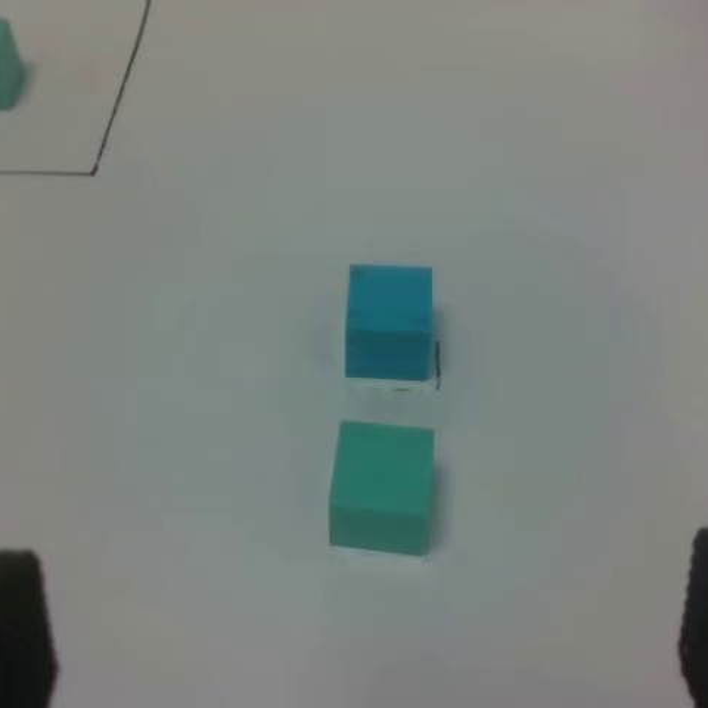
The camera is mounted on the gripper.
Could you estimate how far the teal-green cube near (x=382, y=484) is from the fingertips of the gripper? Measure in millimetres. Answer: 248 mm
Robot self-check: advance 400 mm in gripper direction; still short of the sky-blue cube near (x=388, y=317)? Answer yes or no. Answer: no
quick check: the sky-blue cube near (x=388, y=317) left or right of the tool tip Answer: right
